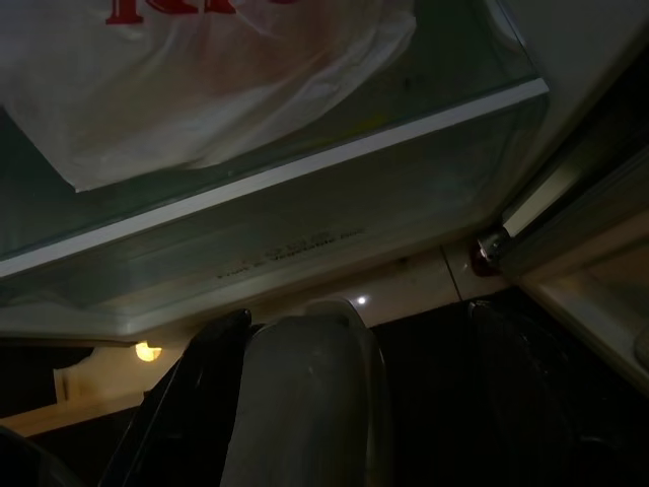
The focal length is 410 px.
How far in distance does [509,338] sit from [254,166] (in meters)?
0.213

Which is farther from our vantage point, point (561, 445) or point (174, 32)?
point (174, 32)

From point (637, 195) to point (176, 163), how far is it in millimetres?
268

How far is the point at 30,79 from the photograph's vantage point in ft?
0.694

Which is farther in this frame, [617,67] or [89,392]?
[89,392]

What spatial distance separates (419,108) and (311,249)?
21.7 cm

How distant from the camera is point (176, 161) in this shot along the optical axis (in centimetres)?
25.7

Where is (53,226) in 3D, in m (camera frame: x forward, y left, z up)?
(0.285, 0.189, 0.010)

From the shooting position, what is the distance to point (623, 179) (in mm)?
230

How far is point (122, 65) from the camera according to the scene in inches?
8.25

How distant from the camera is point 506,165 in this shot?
36.0 cm

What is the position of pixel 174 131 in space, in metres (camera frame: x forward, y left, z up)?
(0.243, 0.089, 0.066)

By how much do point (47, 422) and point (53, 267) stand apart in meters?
0.395

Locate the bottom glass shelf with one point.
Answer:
[305, 166]

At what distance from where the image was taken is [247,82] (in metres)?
0.231

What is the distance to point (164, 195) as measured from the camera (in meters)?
0.277

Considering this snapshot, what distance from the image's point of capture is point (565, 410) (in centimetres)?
6.8

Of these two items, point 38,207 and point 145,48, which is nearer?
point 145,48
